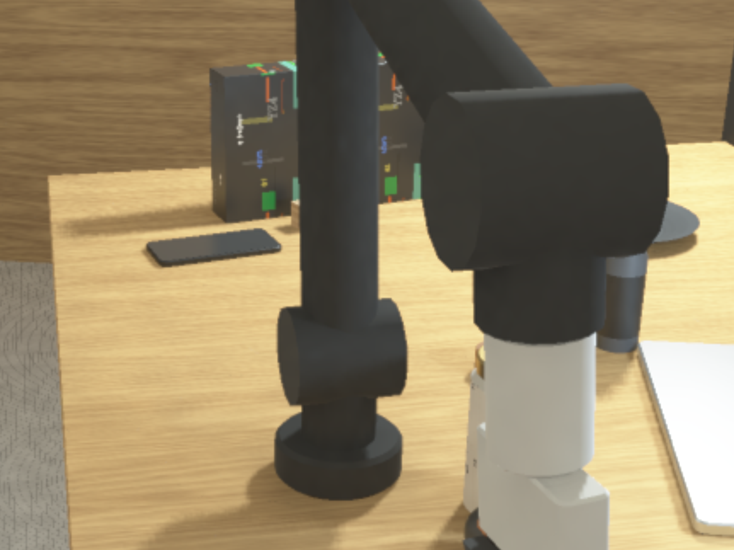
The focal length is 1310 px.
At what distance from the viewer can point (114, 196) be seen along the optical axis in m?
1.750

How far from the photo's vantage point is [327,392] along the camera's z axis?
101.5 cm

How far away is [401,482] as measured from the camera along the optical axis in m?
1.071

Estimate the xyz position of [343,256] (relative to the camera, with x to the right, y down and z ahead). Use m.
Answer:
(-0.018, -0.014, 0.995)

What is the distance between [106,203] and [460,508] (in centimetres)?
85.0

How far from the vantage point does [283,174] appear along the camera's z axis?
1.667m

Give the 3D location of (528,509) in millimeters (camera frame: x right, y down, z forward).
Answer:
(79, 114, 641)

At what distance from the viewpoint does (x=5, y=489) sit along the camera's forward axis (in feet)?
9.155

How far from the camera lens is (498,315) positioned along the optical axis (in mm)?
605

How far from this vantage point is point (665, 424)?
45.65 inches

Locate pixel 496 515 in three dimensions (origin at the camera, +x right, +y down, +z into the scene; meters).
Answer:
(0.067, 0.124, 0.681)

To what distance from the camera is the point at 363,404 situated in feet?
3.404

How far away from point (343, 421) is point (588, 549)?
43.4cm

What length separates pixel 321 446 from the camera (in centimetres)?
104.8
